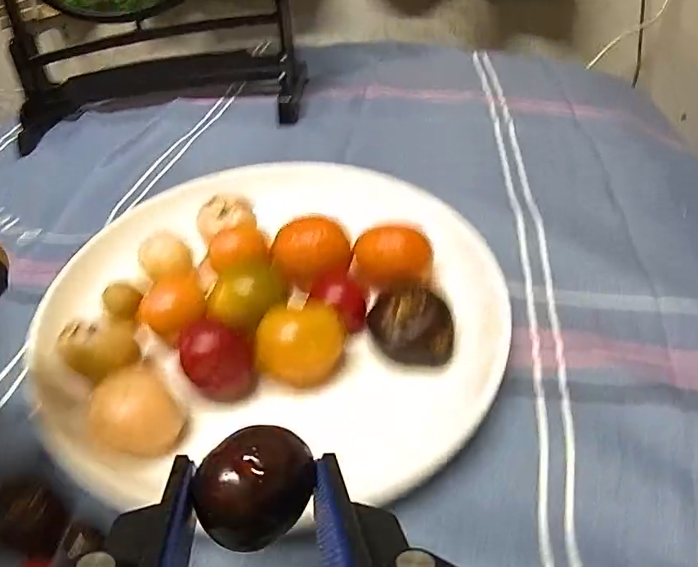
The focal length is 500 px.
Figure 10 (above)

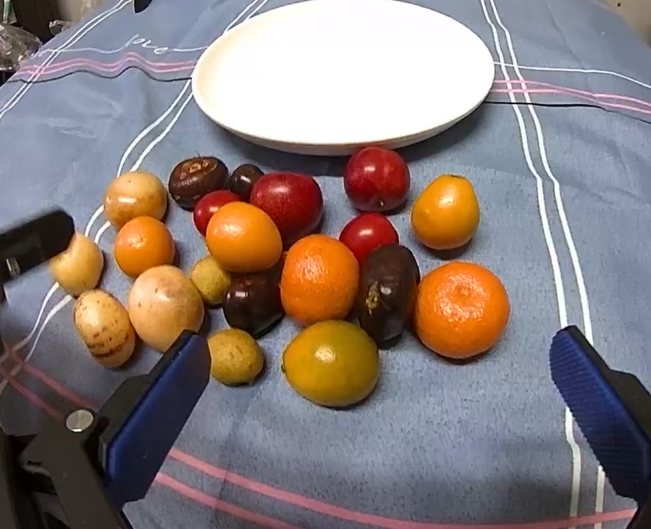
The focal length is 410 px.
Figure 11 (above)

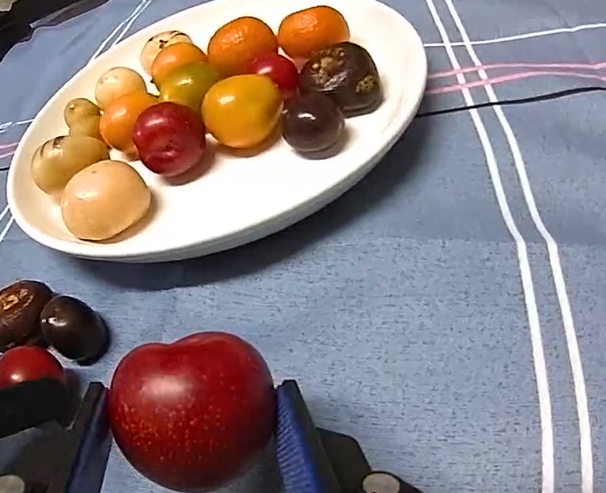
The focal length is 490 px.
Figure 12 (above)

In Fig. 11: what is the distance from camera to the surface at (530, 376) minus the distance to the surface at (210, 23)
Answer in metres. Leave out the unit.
-0.259

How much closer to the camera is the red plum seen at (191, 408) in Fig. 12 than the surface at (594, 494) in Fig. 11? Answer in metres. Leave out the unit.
0.032

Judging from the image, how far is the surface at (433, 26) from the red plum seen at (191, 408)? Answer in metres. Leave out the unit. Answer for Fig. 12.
0.292

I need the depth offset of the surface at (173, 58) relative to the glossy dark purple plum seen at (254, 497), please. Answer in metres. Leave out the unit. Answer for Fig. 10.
0.438

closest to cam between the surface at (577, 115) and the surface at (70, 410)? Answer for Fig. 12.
surface at (70, 410)

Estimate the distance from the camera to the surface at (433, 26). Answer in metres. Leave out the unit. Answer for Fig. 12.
0.297

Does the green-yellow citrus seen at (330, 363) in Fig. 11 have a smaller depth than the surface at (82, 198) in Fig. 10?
yes

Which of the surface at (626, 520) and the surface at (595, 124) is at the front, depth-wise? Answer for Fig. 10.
surface at (626, 520)

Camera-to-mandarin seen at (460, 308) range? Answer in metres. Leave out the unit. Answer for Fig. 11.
0.170

